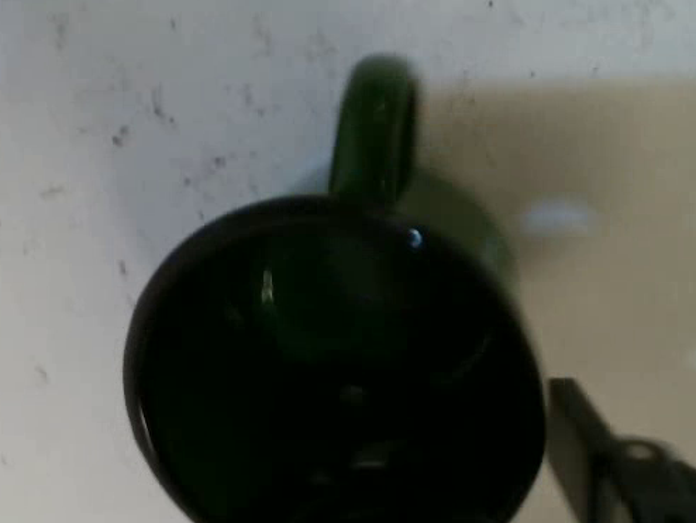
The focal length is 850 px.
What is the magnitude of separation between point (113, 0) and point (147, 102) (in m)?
0.028

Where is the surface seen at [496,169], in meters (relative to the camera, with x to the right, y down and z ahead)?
(0.040, -0.025, 0.231)

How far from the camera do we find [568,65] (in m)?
0.218

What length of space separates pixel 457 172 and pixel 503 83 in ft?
0.087

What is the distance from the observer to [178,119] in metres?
0.247

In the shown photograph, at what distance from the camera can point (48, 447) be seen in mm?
301

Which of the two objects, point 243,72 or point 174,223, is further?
point 174,223

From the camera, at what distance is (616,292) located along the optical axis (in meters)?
0.236

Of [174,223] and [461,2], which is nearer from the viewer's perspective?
[461,2]

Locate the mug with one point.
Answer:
(331, 367)

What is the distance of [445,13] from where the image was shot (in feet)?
0.723

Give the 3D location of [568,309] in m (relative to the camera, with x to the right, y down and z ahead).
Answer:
(0.062, 0.014, 0.240)

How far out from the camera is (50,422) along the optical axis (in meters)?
0.296

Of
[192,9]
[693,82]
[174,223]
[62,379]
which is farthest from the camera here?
[62,379]

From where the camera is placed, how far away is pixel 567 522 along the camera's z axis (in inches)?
10.43

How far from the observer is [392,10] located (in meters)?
0.223

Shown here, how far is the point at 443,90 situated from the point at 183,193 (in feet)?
0.271

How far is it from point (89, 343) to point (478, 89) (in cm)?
15.0
